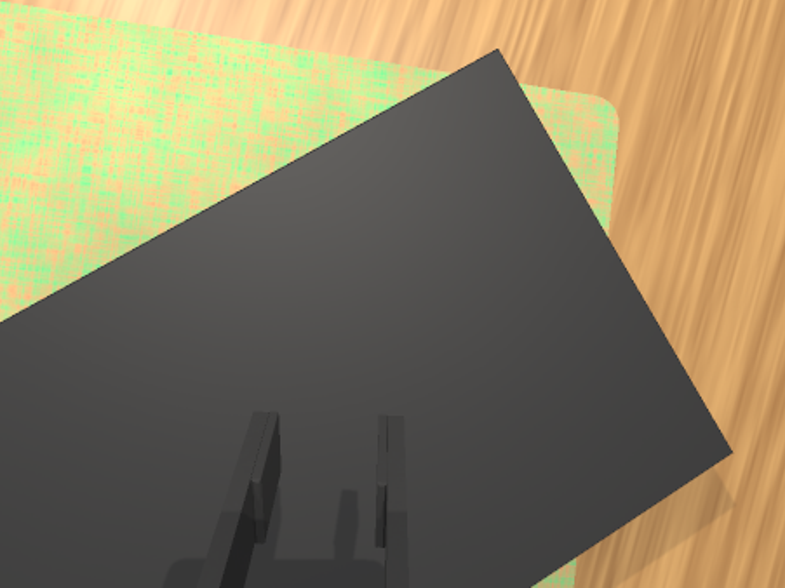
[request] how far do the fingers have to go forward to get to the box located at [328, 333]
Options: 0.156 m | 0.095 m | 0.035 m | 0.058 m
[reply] 0.095 m
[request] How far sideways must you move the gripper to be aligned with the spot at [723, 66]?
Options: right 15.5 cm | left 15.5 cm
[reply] right 15.5 cm
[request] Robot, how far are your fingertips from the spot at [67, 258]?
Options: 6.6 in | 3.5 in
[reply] 6.6 in
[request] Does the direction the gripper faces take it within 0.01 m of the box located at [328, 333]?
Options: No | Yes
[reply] No
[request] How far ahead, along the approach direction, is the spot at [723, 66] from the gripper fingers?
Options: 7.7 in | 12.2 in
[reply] 7.7 in
